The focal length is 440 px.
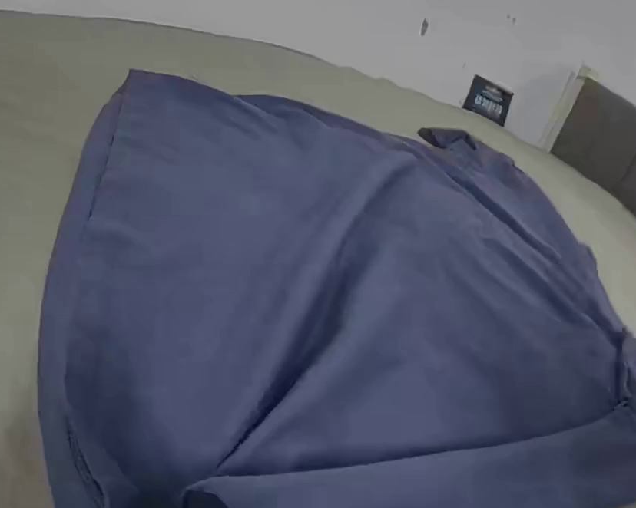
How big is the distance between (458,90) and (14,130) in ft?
4.18

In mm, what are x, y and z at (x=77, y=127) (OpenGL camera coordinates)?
(-188, 111, -311)

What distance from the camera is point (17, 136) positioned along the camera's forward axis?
0.27 meters

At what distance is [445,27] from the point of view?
115.5 centimetres

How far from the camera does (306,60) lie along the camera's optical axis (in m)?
0.97

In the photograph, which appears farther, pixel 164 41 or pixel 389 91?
pixel 389 91

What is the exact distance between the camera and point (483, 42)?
1209mm

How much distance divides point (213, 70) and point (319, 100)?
6.29 inches

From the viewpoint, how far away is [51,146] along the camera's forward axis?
275 mm

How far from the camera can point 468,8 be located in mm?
1135

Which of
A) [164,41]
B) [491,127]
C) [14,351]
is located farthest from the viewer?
[491,127]

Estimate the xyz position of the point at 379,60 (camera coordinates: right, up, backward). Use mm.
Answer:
(196, 536, -1167)

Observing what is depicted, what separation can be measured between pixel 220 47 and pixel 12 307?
76.1 centimetres

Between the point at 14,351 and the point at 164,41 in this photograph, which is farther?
the point at 164,41

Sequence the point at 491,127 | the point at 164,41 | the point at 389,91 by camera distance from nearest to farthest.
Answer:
the point at 164,41 → the point at 389,91 → the point at 491,127

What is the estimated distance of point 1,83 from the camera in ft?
1.13

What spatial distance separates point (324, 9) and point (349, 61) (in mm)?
157

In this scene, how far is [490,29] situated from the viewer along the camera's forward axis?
1187 millimetres

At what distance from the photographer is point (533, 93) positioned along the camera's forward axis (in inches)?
53.20

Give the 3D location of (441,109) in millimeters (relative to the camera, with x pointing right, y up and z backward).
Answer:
(333, 371, -1096)

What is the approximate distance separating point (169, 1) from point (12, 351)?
40.96 inches

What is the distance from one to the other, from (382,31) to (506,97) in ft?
1.62
